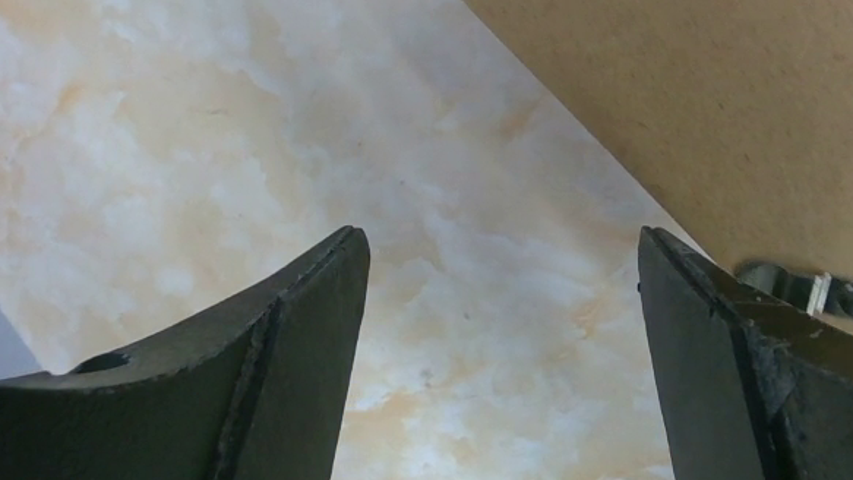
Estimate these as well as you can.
To center the gripper on the small metal clip at (825,293), go left or right? right
